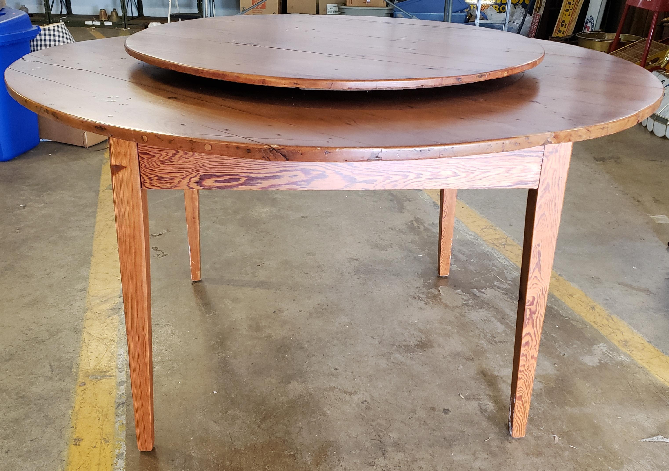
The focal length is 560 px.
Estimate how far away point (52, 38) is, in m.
3.572
